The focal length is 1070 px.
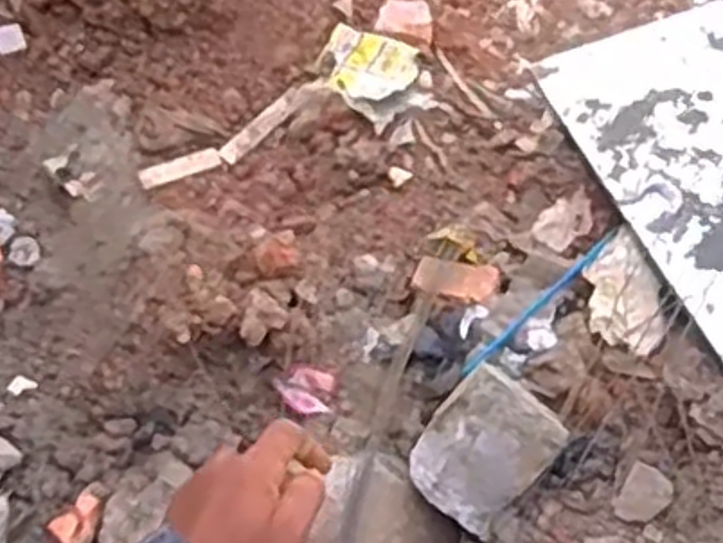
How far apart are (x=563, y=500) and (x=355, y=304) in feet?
0.96

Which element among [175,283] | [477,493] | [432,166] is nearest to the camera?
[477,493]

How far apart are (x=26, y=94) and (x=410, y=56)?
45.7cm

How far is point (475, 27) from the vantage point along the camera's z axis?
1389mm

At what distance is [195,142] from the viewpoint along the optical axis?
1.21 meters

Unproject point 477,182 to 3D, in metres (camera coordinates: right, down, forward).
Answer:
(0.129, -0.098, 1.183)

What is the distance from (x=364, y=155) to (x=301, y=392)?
11.26 inches

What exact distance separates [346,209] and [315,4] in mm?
302

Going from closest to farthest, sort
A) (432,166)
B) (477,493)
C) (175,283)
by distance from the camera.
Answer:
(477,493)
(175,283)
(432,166)

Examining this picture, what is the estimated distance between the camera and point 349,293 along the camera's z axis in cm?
111.3

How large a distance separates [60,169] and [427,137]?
40.7 centimetres

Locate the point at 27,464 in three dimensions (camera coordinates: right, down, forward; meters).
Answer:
(-0.324, 0.189, 1.060)

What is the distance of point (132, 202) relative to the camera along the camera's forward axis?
1183mm

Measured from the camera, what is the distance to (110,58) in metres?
1.28

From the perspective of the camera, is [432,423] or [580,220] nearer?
[432,423]

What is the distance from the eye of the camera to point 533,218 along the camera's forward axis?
1.15m

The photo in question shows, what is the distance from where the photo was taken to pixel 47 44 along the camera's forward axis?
130.4 centimetres

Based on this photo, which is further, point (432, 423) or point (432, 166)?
point (432, 166)

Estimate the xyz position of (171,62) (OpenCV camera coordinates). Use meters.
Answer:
(-0.219, -0.242, 1.277)

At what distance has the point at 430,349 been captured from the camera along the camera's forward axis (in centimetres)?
105.1

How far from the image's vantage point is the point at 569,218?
1.14m

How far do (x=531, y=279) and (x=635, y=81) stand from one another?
0.30m

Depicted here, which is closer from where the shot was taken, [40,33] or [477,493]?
[477,493]
